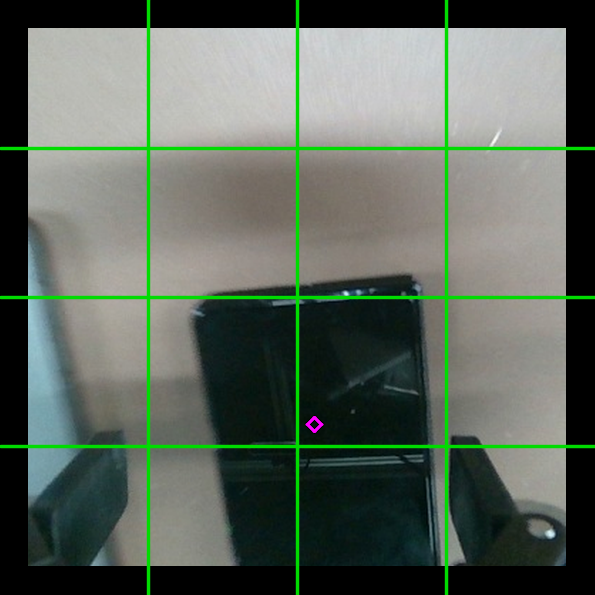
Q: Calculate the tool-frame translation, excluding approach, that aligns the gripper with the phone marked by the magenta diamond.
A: Right by 6 mm and up by 4 mm.
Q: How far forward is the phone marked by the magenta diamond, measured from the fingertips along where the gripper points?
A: 9 mm.
